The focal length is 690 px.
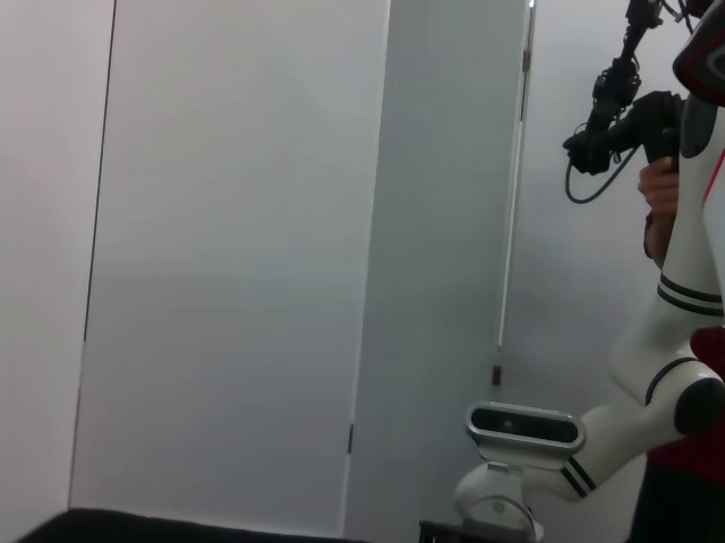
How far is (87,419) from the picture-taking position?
0.960 meters

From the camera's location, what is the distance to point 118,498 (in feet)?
3.164

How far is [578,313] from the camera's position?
1.382 m

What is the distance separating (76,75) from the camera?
0.912 metres

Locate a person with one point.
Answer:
(668, 192)

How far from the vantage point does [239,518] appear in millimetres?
970

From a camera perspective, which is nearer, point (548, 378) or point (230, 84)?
point (230, 84)

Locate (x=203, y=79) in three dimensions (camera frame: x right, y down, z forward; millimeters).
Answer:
(-218, -281, 998)

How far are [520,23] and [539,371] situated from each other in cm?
68.0

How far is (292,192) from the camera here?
991 mm

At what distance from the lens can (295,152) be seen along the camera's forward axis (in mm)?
996

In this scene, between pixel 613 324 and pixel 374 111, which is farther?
pixel 613 324

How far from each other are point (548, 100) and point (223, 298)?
2.753ft

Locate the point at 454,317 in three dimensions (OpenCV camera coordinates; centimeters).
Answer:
(18.5, 8.0, 128.0)

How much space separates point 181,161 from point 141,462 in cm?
42.7

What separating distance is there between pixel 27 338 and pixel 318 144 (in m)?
0.462

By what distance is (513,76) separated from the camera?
1.329 meters
